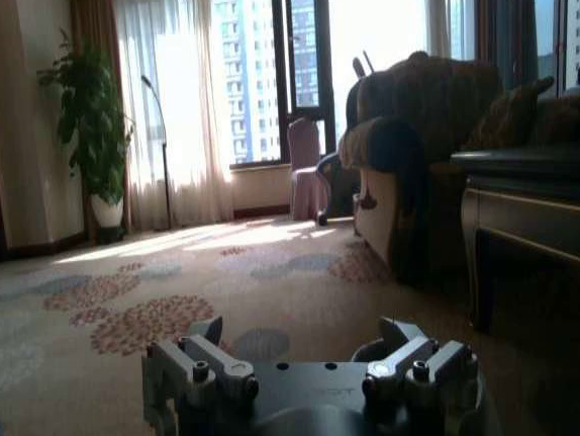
Is pixel (133, 273) further away from the camera than pixel (506, 307)? True or false? True.
As seen in the photo, which lies farther from the camera: pixel (261, 344) or pixel (308, 93)? Pixel (308, 93).
For this image, determine the depth of pixel (190, 171). Report lengths in meters. 4.19 m.
What is the direct line distance between pixel (133, 273) and pixel (261, 344), in meters? 1.49 m.
which of pixel (248, 285) and pixel (467, 107) does the camera see from farther away Pixel (467, 107).
Can you estimate how far pixel (190, 171) is from pixel (467, 107), in meters? 3.16 m.
